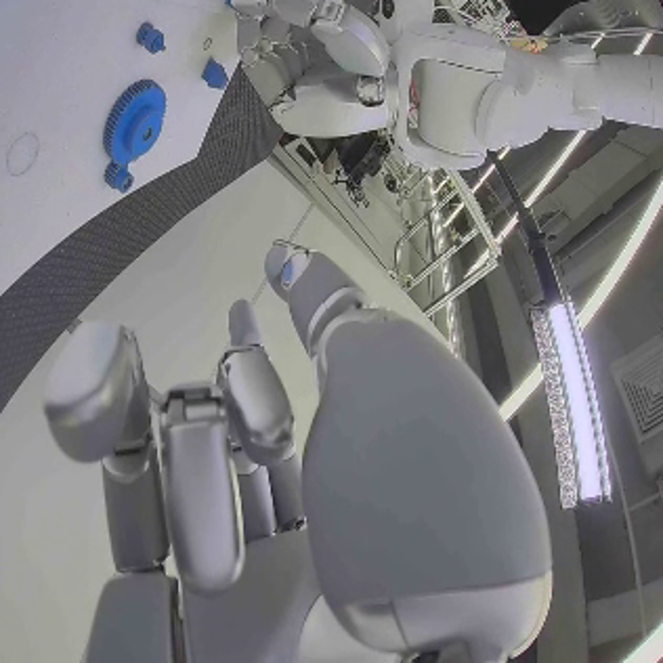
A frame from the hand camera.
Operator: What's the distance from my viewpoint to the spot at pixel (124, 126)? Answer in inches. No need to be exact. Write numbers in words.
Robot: seven inches
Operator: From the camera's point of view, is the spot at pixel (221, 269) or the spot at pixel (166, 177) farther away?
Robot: the spot at pixel (221, 269)
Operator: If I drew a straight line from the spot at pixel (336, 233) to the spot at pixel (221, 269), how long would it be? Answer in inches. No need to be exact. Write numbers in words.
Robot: twenty-three inches
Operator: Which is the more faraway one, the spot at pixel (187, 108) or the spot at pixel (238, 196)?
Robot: the spot at pixel (238, 196)
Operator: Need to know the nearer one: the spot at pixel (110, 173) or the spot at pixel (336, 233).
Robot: the spot at pixel (110, 173)
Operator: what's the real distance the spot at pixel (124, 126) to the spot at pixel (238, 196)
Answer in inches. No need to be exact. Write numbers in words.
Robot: forty-four inches
